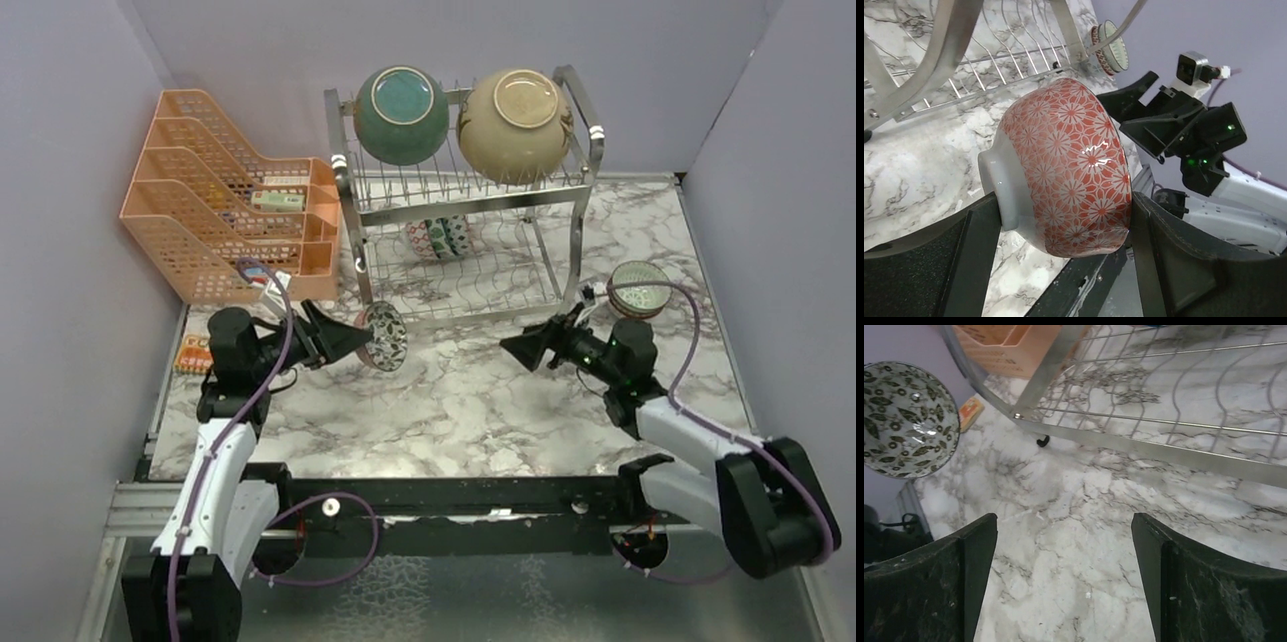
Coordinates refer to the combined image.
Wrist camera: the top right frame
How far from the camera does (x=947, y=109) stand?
31.6cm

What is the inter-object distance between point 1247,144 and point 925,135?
79.0 centimetres

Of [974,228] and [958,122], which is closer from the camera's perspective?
[974,228]

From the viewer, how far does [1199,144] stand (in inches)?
16.23

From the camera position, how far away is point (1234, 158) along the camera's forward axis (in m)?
0.773

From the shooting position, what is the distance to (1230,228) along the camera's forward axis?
52.3 cm

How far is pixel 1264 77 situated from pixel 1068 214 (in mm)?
782

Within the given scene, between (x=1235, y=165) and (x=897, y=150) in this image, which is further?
(x=1235, y=165)

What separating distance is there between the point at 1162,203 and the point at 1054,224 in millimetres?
489

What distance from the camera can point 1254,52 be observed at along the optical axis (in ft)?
2.238

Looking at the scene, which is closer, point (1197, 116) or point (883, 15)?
point (883, 15)

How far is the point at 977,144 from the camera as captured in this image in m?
0.340

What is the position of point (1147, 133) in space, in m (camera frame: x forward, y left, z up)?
(0.372, -0.099, 0.034)

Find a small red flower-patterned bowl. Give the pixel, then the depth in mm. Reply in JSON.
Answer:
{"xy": [1069, 170], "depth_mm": 123}

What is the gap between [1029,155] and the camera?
129 mm

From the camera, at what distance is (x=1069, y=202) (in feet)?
0.405

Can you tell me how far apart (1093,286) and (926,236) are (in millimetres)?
459

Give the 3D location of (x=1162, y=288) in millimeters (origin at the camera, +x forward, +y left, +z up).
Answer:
(91, -30, -45)
